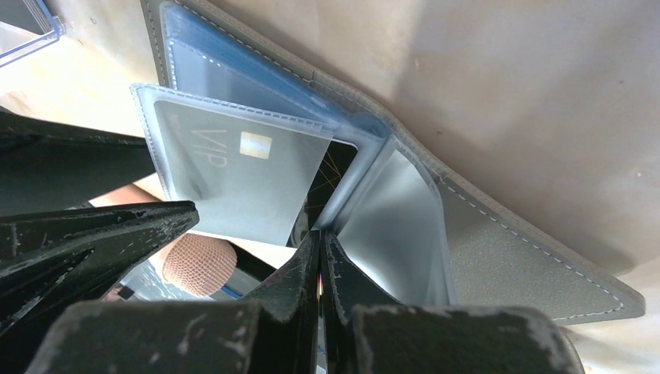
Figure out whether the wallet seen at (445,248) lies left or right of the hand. right
